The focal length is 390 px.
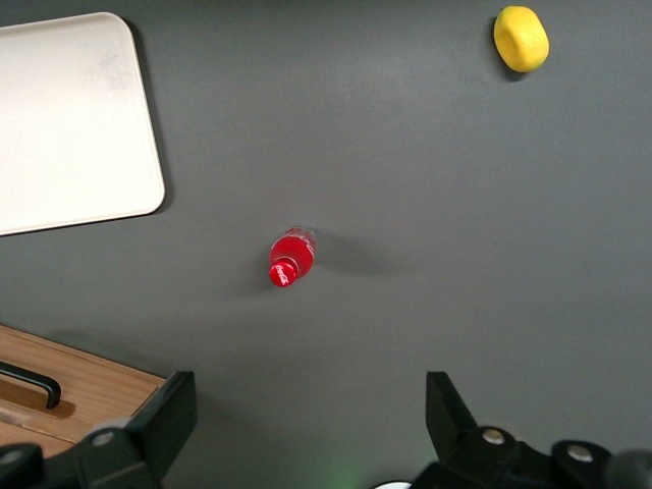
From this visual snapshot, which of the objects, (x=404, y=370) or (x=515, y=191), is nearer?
(x=515, y=191)

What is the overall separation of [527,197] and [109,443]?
1.931 feet

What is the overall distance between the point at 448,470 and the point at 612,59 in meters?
0.642

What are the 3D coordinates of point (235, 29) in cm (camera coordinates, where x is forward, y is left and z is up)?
(52.6, 12.8, 29.2)

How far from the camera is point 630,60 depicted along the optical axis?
0.525 metres

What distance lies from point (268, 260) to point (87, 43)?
1.260ft

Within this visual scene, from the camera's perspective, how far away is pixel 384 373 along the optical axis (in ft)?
2.010

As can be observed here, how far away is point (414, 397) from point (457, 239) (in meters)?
0.260

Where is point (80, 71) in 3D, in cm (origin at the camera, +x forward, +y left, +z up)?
(53.2, 34.2, 23.8)

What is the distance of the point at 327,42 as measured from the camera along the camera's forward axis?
528mm

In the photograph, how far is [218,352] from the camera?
1.992 feet

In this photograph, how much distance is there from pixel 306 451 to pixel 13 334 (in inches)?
19.20

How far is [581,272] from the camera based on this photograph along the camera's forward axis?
0.585 meters

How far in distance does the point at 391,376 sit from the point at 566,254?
0.322 m

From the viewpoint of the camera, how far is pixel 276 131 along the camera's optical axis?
54.9 centimetres

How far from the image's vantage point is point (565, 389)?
0.621 m

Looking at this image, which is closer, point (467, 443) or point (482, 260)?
point (467, 443)

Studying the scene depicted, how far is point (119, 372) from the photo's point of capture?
23.59 inches

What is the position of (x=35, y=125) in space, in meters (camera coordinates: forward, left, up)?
(0.543, 0.413, 0.167)

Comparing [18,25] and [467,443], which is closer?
[467,443]

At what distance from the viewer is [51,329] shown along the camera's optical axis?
1.963 feet
